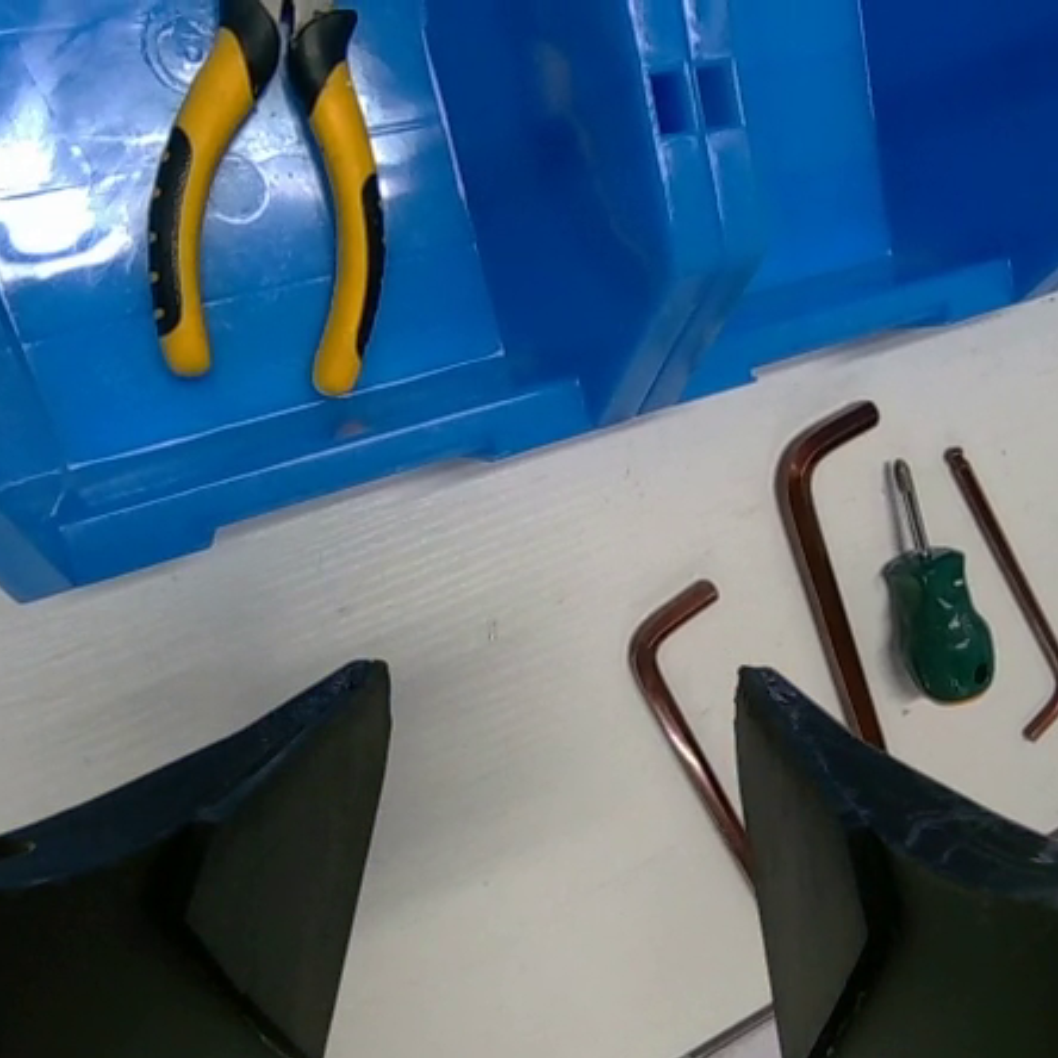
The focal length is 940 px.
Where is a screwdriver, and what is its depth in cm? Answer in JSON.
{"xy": [940, 630], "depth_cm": 35.6}
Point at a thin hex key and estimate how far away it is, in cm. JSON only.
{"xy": [696, 596], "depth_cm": 33.0}
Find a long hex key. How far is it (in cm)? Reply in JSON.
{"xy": [844, 427], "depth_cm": 33.6}
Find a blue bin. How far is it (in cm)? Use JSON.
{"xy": [654, 201], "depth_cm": 18.2}
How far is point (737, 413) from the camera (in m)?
0.327
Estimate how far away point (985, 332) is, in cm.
36.6
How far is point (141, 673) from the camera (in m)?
0.264
